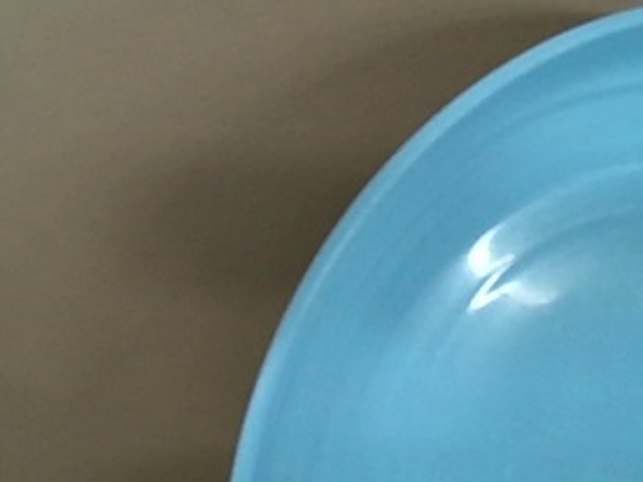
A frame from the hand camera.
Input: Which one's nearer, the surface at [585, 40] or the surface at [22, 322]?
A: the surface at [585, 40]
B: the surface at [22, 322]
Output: A: the surface at [585, 40]
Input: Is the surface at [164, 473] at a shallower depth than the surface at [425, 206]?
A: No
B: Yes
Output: A: No
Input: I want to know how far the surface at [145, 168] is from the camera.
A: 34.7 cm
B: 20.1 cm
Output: B: 20.1 cm
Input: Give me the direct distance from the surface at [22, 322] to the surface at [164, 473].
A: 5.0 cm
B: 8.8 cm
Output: A: 5.0 cm
